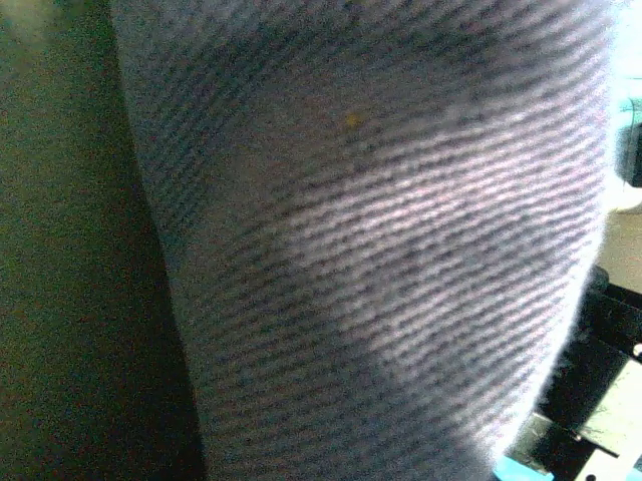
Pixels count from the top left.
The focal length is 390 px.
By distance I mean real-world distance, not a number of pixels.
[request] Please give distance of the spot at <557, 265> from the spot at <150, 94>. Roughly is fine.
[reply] Roughly 0.07 m.
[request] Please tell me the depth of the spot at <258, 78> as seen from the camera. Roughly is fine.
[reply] Roughly 0.06 m.
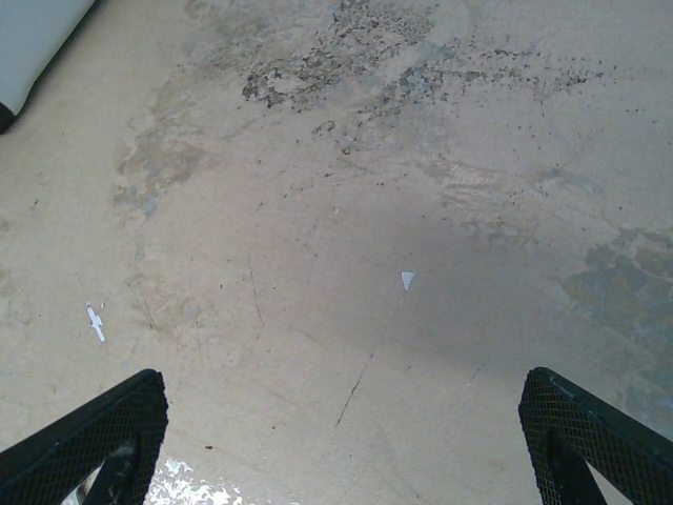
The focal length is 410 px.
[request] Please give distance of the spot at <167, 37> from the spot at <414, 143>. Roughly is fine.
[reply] Roughly 0.29 m.
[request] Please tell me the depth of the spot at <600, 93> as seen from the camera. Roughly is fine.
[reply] Roughly 0.33 m.
